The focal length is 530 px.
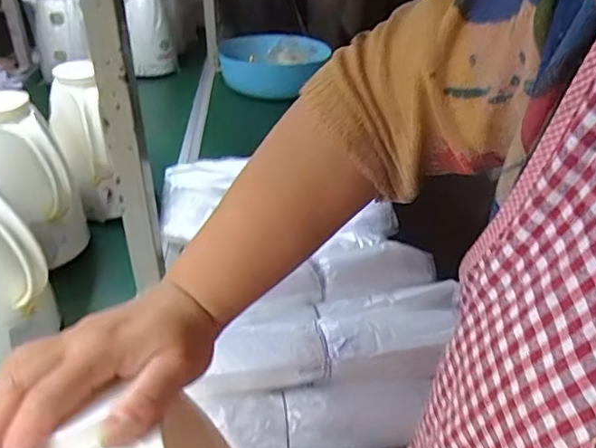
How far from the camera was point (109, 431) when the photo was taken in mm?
274

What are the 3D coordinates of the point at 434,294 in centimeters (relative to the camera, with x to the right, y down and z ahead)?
(18.8, 9.7, 72.4)

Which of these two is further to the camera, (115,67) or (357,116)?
(115,67)

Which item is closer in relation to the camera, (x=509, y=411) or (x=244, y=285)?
(x=509, y=411)

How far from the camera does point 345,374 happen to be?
0.58 metres

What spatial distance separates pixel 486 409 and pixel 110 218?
0.84 m

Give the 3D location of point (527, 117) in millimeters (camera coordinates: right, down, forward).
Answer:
(110, -51, 249)

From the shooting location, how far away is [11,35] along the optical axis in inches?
69.57

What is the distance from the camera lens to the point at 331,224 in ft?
1.25

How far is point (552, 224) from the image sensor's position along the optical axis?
228 mm

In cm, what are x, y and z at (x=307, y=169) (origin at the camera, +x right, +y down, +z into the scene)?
(0.7, -3.7, 35.9)

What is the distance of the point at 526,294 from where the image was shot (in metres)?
0.23

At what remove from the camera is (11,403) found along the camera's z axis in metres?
0.28

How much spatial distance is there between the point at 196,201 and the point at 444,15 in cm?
70.8

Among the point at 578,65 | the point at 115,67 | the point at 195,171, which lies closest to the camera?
the point at 578,65

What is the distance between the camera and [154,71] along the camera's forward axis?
1.76 metres

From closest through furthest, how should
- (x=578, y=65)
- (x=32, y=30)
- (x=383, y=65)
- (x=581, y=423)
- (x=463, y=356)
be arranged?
1. (x=581, y=423)
2. (x=578, y=65)
3. (x=463, y=356)
4. (x=383, y=65)
5. (x=32, y=30)

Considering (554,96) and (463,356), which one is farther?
(463,356)

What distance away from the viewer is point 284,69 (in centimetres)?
152.6

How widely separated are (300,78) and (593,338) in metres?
1.47

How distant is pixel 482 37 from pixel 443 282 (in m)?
0.52

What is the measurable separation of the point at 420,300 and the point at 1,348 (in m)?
0.52

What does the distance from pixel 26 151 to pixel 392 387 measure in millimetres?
572
